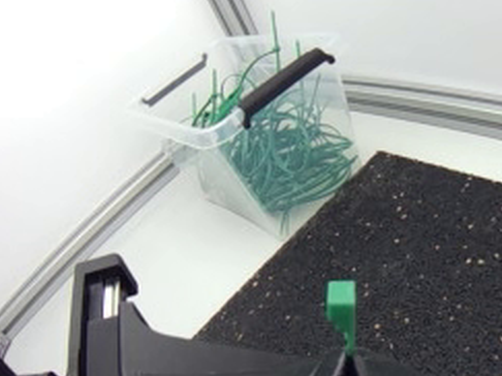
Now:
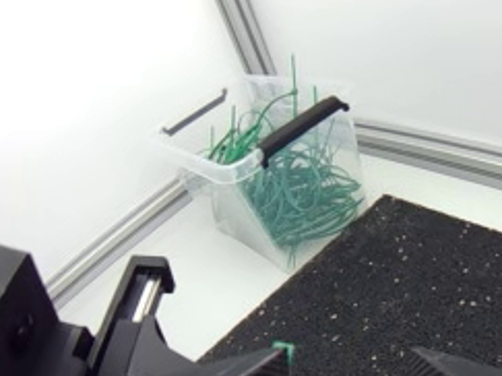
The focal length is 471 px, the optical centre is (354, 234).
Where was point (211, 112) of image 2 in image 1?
[192, 79]
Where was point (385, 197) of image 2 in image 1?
[379, 154]
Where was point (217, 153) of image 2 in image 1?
[200, 121]
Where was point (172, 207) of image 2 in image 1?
[159, 182]
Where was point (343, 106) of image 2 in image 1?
[328, 58]
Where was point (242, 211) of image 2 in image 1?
[228, 178]
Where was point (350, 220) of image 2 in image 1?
[343, 179]
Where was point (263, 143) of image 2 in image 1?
[243, 103]
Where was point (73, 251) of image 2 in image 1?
[60, 235]
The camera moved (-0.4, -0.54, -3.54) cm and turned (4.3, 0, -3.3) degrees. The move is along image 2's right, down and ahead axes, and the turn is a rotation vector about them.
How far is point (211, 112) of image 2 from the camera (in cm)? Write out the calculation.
Match in image 1: (192, 79)
Lens distortion: too large to triangulate
Depth ≈ 68.1 cm
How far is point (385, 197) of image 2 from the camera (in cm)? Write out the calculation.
Match in image 1: (379, 154)
Lens distortion: small
With the camera's turn undone = (379, 154) rotated by (-4.3, 0, 3.3) degrees = (382, 192)
Shift in y = 192 - 197 = -5 px, too small to triangulate
Depth ≈ 61.1 cm
